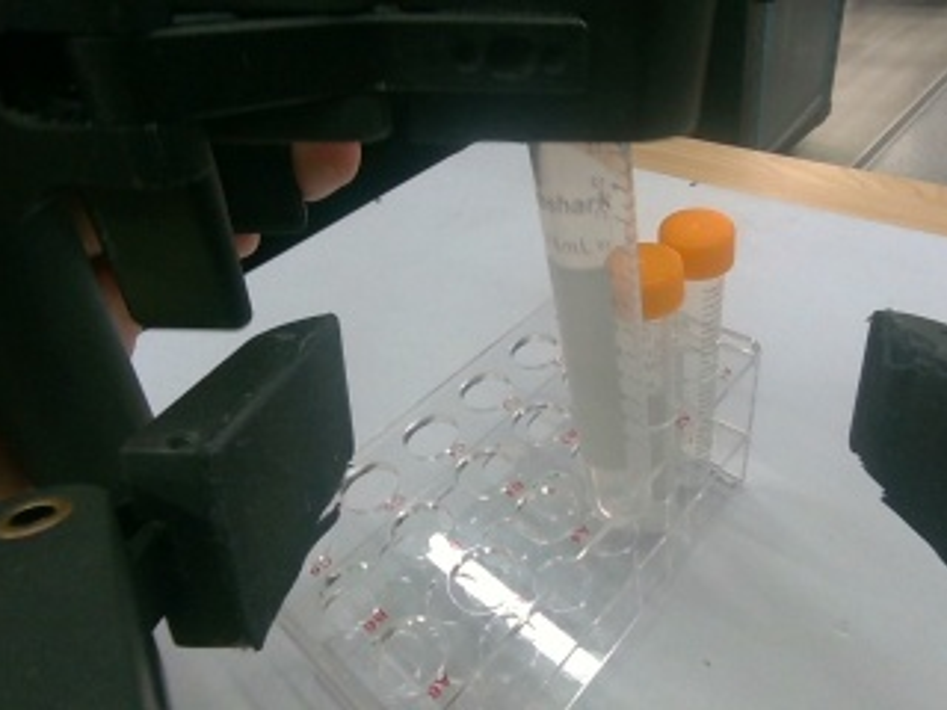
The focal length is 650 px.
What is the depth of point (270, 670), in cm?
21.9
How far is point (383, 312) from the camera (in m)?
0.373
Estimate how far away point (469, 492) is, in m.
0.183
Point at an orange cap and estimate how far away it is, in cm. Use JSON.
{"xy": [696, 229], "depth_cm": 17.3}
